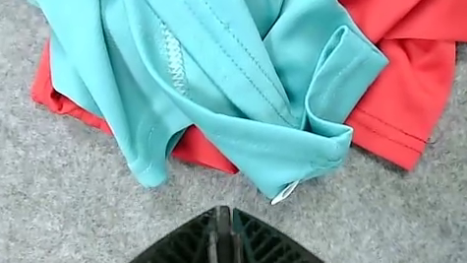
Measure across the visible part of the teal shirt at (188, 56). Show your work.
True size ≈ 15.3 cm
Opposite edges: (51, 56), (382, 56)
Apparent size = 382 − 51 = 331 px
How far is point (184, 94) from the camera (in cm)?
18.5
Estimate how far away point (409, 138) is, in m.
0.240
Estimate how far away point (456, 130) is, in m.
0.247
